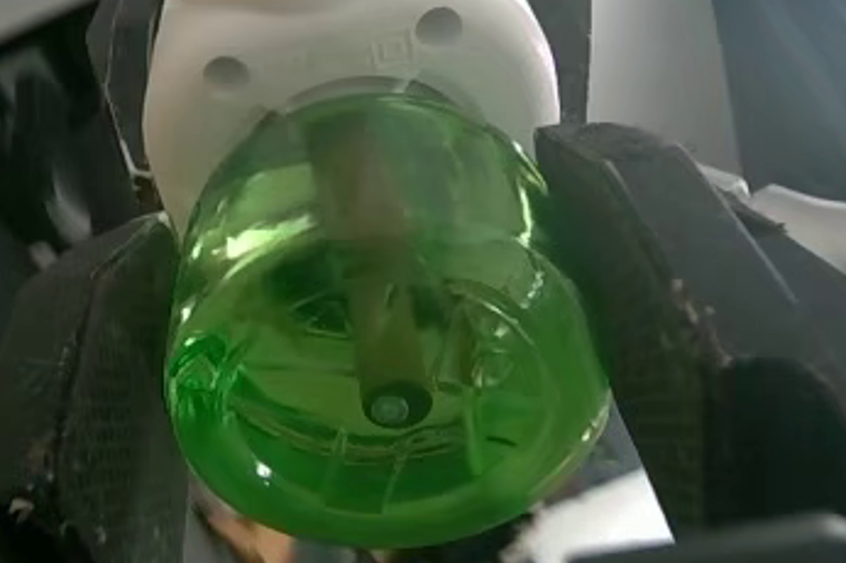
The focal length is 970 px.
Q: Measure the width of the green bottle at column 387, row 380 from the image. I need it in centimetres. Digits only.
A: 3.9
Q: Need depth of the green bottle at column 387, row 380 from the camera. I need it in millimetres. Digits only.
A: 95
